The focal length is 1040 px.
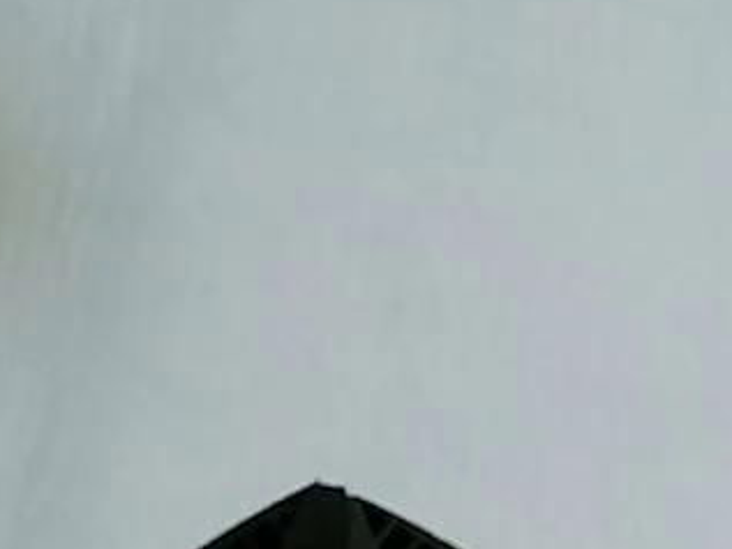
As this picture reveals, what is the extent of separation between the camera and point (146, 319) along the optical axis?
227 millimetres

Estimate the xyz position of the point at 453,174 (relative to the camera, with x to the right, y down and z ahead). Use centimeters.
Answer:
(2.0, -2.3, 24.0)

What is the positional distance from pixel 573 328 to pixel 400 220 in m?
0.047

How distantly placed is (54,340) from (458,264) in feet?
0.293

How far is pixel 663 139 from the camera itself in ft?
0.808

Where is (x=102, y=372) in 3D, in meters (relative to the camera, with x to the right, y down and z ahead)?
(-0.056, 0.021, 0.224)

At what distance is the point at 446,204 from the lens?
23.9cm

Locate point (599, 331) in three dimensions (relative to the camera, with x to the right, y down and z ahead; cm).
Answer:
(5.3, 1.3, 23.6)

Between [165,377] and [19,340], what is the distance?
31 millimetres

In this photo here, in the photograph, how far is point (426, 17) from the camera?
0.246 meters

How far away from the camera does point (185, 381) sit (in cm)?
22.5

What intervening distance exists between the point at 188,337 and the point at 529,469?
8.1 centimetres

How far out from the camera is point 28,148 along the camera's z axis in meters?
0.231

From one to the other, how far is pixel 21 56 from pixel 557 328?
0.432 ft

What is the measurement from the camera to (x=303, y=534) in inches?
4.70

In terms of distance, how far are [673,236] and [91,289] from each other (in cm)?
13.2

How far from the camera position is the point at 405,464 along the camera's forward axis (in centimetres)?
22.6

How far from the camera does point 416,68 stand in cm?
24.4
